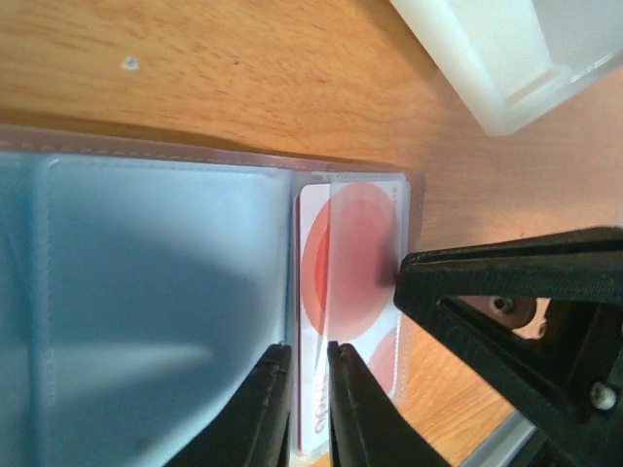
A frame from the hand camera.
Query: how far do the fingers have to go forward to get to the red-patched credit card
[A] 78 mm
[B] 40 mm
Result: B
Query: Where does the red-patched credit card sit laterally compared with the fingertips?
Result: 13 mm right
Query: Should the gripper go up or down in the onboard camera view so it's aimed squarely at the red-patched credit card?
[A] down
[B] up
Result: B
